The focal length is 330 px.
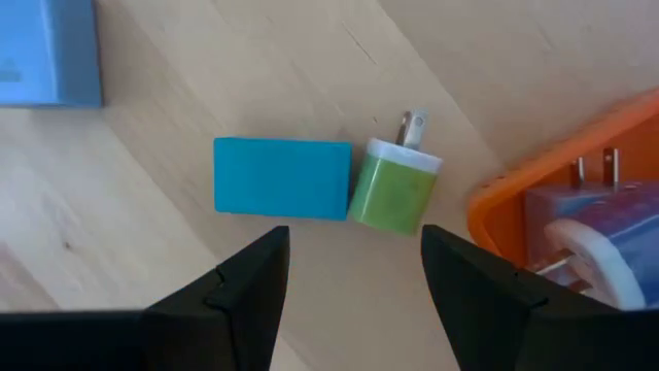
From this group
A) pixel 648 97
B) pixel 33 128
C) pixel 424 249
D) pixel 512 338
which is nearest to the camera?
pixel 512 338

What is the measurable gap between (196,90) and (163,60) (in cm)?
2.2

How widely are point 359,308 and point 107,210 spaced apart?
144mm

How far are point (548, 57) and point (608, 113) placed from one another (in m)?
0.037

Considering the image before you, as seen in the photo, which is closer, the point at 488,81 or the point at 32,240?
the point at 488,81

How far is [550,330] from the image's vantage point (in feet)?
0.174

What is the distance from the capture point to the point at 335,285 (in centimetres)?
17.0

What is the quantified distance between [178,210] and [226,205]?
0.122 feet

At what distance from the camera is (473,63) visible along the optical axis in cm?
15.0

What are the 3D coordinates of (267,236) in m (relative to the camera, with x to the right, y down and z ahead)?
(-0.017, 0.015, 0.095)

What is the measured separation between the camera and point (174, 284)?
18.0 centimetres

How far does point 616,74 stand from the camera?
0.144 meters

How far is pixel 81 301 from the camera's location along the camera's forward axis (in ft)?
0.618

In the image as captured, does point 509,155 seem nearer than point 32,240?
Yes

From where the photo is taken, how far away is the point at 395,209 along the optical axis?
13.4 cm

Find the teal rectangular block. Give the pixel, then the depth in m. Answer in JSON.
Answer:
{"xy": [282, 177], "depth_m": 0.150}

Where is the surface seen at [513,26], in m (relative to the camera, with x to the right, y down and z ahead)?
(0.082, -0.069, 0.146)

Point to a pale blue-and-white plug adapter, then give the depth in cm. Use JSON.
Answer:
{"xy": [587, 223], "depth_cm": 11.3}

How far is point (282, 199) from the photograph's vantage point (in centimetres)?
15.1
